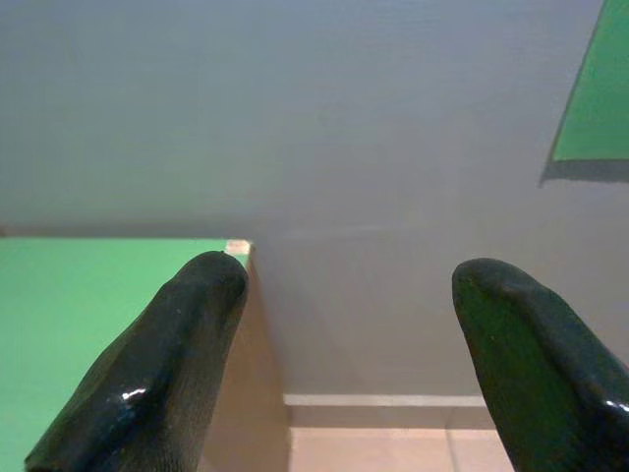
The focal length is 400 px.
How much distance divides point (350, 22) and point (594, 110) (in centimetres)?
25.8

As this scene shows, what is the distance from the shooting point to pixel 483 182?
458 mm

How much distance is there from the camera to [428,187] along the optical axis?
1.524 feet

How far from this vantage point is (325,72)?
0.384m

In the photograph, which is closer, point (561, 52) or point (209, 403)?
point (209, 403)

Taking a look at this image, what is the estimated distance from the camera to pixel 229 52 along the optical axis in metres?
0.374

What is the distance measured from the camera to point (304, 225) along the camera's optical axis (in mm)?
501

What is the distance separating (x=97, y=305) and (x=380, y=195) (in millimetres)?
326

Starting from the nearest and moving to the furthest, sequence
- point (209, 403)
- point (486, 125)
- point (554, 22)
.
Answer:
point (209, 403), point (554, 22), point (486, 125)

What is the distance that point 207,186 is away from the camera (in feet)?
1.524

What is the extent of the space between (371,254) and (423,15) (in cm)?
28.3

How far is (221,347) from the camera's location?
0.279 feet

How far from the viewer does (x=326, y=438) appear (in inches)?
31.68

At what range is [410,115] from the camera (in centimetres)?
41.0

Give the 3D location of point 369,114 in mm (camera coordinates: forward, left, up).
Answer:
(410, -53, 123)

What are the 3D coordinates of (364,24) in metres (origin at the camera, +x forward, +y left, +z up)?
(0.356, -0.041, 0.188)

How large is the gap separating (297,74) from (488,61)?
18.0 centimetres

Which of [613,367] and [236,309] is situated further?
[236,309]

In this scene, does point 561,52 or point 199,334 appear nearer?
point 199,334

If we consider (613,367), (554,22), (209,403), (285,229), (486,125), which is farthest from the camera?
(285,229)

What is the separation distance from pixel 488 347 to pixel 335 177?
0.384 m

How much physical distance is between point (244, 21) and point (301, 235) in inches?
9.85

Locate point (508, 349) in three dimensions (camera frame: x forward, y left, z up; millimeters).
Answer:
(76, -36, -22)
